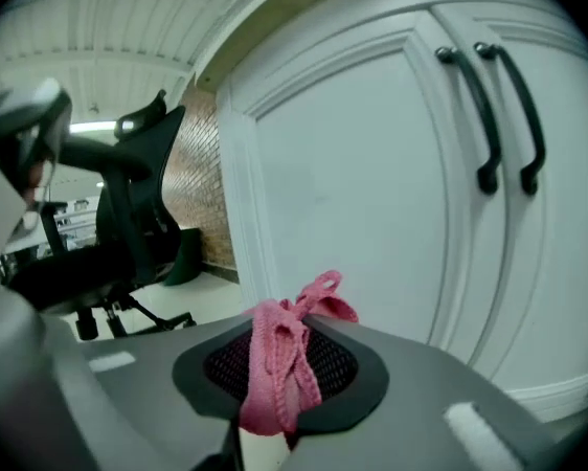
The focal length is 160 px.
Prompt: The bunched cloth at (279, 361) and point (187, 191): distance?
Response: 2.186 metres

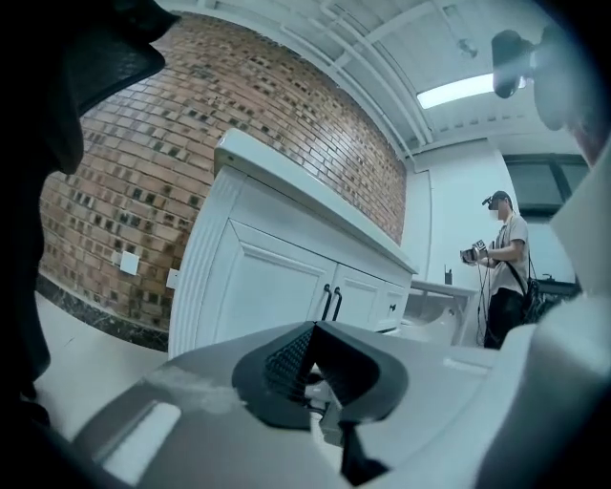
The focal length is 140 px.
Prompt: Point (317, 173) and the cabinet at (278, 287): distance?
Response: 0.853 metres

